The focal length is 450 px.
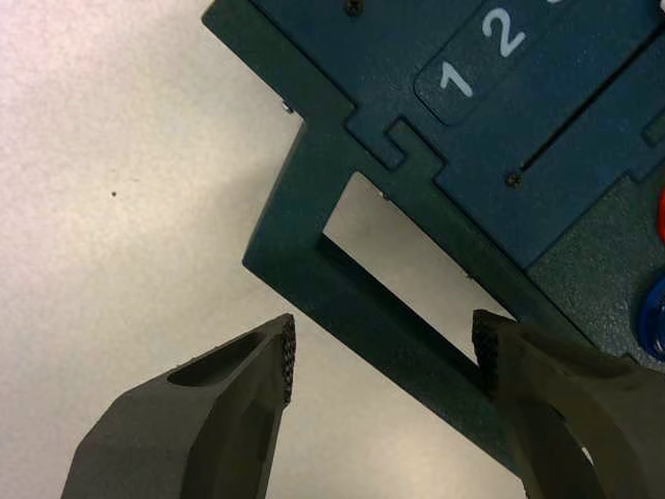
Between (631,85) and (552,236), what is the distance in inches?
1.64

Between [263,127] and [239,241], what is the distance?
49mm

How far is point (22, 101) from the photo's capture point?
0.170m

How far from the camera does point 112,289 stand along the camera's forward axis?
0.645 feet

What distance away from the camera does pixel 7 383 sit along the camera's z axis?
0.679 feet

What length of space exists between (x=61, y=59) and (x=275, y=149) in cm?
8.1

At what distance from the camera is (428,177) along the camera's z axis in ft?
0.365

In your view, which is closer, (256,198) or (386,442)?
(256,198)

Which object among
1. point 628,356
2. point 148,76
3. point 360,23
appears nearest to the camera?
point 360,23

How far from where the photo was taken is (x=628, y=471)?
0.227ft

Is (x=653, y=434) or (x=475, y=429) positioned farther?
(x=475, y=429)

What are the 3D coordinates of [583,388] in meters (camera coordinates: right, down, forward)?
(0.047, 0.026, 0.081)

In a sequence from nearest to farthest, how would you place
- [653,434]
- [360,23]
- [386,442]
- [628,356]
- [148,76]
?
[653,434]
[360,23]
[628,356]
[148,76]
[386,442]

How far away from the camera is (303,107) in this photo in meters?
0.105

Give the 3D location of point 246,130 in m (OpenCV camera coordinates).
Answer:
(-0.033, -0.047, 0.179)

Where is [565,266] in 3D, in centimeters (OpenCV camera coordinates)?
(6.5, 0.5, 12.1)

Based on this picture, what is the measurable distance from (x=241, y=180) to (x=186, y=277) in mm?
49

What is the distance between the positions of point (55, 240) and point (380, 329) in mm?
144

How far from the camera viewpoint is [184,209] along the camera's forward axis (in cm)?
18.7

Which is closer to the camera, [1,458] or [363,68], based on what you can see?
[363,68]

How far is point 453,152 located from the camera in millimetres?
110

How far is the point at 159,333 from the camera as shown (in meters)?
0.205

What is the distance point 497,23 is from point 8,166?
0.179 m
